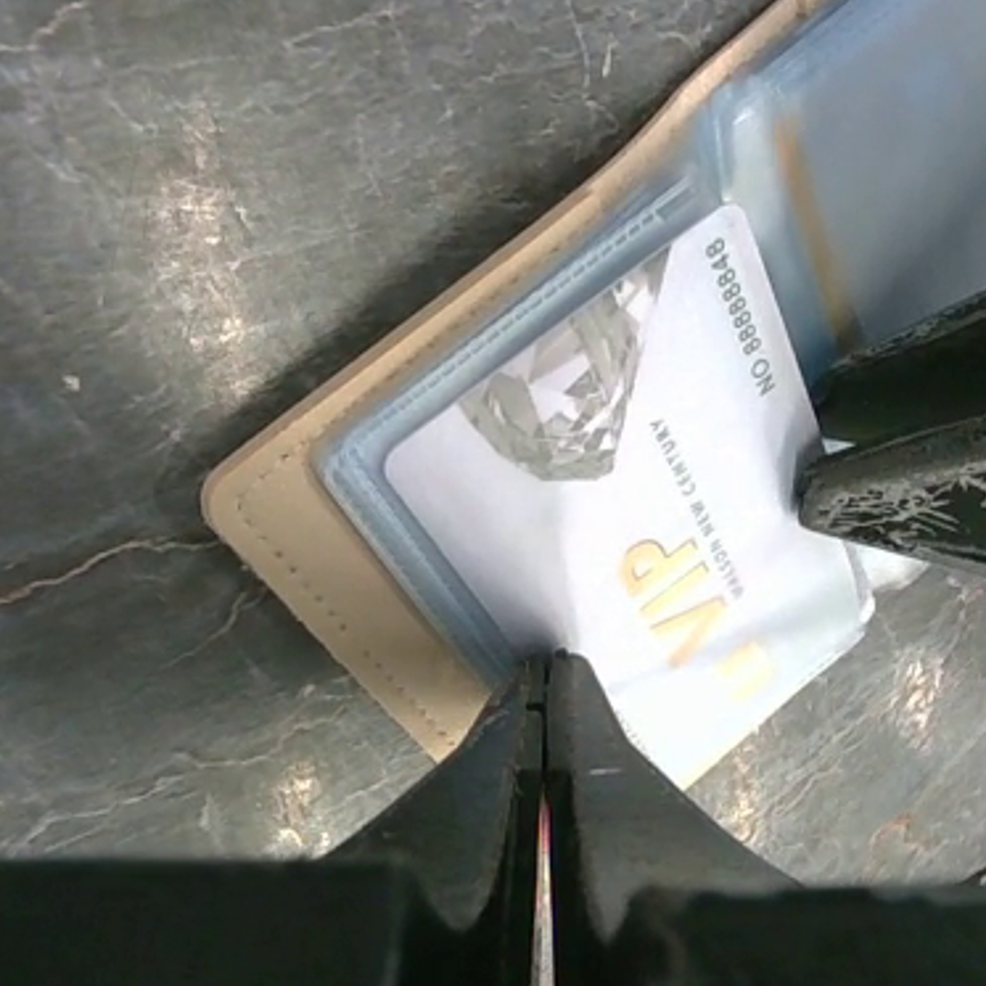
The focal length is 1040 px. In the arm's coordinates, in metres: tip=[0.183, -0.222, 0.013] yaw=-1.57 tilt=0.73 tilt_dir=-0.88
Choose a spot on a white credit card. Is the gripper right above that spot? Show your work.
White credit card: at (604, 487)
Spot straight below the gripper: (515, 664)
Offset right in the image ≈ 0.007 m
Offset up in the image ≈ 0.031 m
Image right, in the arm's axes = (cos(yaw), sin(yaw)) = (cos(-1.57), sin(-1.57)) = (0.001, -1.000)
Image up, in the arm's axes = (-sin(yaw), cos(yaw)) = (1.000, 0.001)
Move = offset right × image right + offset up × image up = 0.007 × (0.001, -1.000) + 0.031 × (1.000, 0.001) = (0.031, -0.007) m
New position = tip + move = (0.183, -0.222) + (0.031, -0.007) = (0.214, -0.229) m
Length of the move = √(0.031² + (-0.007)²) = 0.032 m
Lined up (within 0.02 m)? 0.032 ≥ 0.02, so no
